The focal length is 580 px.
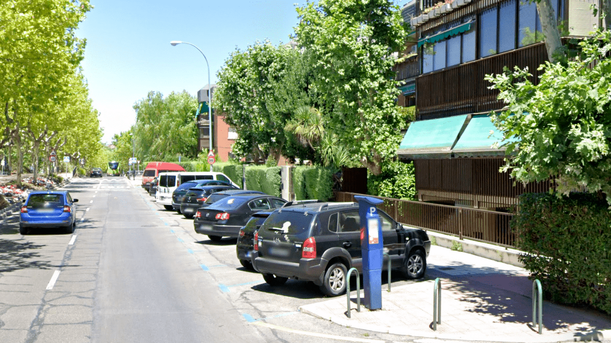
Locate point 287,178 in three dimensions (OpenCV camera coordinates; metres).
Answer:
(-1.03, 0.42, 32.38)

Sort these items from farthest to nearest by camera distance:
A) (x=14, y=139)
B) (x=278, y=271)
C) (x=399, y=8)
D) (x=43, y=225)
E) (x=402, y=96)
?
(x=14, y=139) > (x=402, y=96) > (x=399, y=8) > (x=43, y=225) > (x=278, y=271)

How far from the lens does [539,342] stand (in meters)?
7.59

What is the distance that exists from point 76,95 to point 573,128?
140ft

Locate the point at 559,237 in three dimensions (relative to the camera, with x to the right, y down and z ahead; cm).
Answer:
(399, 104, 905)

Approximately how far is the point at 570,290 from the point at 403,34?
15.6 m

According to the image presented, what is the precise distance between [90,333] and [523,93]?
7201 millimetres

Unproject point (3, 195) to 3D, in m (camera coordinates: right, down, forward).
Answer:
(-17.21, 1.36, 32.78)

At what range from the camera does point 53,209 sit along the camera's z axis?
1920 centimetres

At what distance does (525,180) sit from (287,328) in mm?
4206

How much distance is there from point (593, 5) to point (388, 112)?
1248cm

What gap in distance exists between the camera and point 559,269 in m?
9.26

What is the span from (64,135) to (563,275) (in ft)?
213

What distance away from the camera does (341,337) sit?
7879mm

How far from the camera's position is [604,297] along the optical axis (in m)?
8.75

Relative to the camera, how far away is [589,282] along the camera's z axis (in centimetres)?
863

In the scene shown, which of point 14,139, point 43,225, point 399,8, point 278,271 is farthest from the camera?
point 14,139

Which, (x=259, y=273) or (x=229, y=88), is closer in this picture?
(x=259, y=273)

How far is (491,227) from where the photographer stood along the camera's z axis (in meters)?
14.6

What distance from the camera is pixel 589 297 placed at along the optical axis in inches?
347

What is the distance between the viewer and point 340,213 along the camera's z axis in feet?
35.0

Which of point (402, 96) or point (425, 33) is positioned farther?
point (402, 96)

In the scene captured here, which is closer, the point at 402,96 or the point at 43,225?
the point at 43,225
